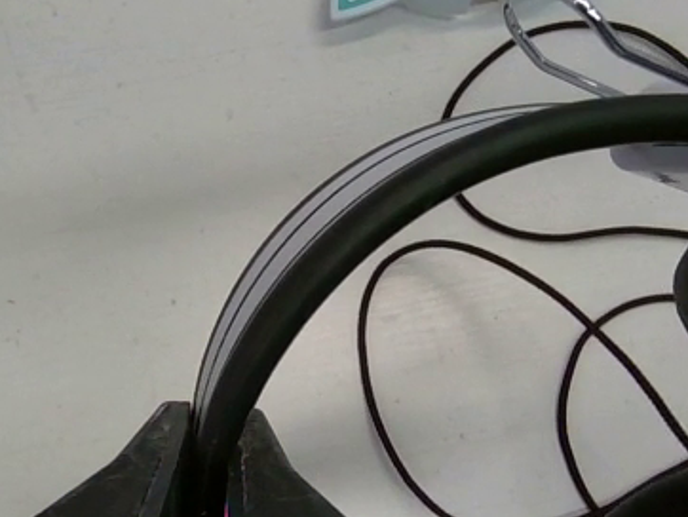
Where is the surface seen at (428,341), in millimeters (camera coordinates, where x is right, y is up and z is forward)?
(48, -48, 438)

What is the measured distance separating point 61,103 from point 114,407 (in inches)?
7.36

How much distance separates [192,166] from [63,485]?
20.0 centimetres

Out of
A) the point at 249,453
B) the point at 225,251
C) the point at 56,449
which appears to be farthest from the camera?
the point at 225,251

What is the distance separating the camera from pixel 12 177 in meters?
0.429

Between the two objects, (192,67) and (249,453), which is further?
(192,67)

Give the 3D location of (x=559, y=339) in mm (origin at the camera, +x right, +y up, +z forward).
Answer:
(123, -47, 449)

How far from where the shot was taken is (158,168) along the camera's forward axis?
44.2cm

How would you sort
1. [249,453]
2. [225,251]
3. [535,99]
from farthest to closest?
[535,99]
[225,251]
[249,453]

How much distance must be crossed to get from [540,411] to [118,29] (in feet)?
1.114

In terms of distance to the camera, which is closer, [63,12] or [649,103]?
[649,103]

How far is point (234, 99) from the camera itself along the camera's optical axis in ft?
1.505

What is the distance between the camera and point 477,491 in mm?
421

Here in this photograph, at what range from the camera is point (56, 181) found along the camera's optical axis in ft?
1.417

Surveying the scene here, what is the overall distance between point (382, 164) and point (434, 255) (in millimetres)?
331

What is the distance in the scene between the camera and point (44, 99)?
1.454 feet

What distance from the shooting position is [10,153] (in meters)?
0.433

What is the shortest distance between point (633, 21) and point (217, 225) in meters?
0.287

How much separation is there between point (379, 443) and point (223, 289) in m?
0.125

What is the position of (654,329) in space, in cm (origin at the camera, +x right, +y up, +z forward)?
(17.9, -4.2, 45.7)

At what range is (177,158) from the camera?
1.460 feet

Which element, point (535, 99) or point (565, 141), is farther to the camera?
point (535, 99)

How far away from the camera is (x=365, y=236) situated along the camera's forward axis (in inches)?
4.44
